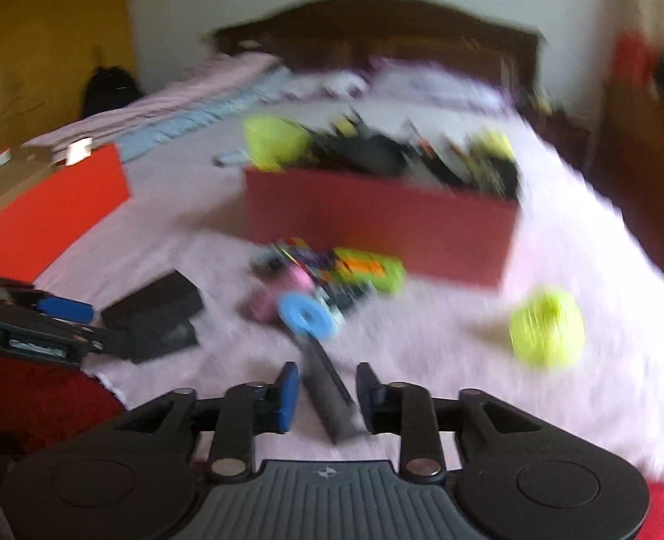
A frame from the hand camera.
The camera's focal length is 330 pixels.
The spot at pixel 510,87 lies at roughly 57 inches from the camera.
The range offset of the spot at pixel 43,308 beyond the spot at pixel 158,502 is 6 inches.
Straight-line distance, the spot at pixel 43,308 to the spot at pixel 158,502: 11 inches.
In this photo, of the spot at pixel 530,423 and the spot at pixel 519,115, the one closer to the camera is the spot at pixel 530,423.
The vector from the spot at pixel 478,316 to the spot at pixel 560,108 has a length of 72 inches.
